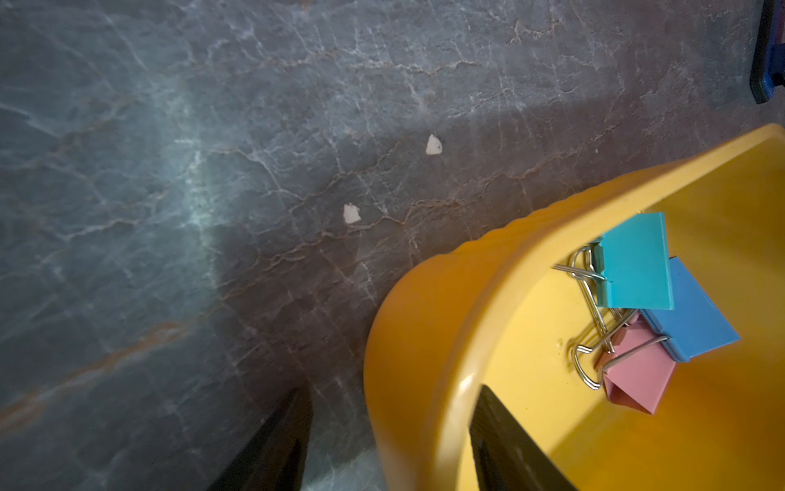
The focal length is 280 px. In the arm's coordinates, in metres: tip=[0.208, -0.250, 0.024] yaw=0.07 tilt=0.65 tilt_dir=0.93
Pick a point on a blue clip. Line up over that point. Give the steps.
Blue clip: pixel (699, 329)
Spot straight below the gripper: (378, 385)
Offset right in the image ≈ 0.201 m
Offset up in the image ≈ 0.000 m
Image right, in the arm's axes = (cos(yaw), sin(yaw)) = (cos(0.07), sin(0.07)) = (0.998, 0.070)
Image up, in the arm's axes = (-sin(yaw), cos(yaw)) = (-0.070, 0.998)
Move = offset right · image right + offset up · image up = 0.201 · (0.998, 0.070) + 0.000 · (-0.070, 0.998) = (0.201, 0.014) m
Goal = tip + move = (0.208, -0.250) + (0.201, 0.014) = (0.409, -0.236) m
Distance to move = √(0.201² + 0.014²) = 0.201 m
Lined up to begin with (within 0.02 m)? 0.201 ≥ 0.02, so no
